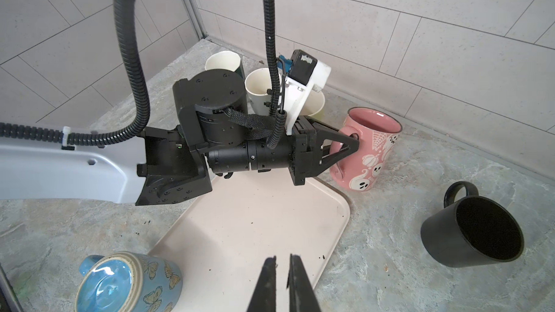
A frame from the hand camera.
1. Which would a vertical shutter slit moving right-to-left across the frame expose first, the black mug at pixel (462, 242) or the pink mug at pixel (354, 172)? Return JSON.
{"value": "the black mug"}
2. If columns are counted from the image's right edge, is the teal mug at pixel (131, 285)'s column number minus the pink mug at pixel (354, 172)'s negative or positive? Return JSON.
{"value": "positive"}
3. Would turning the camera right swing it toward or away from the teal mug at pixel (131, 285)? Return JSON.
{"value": "away from"}
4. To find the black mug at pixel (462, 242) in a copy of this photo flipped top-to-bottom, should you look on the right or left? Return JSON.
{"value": "right"}
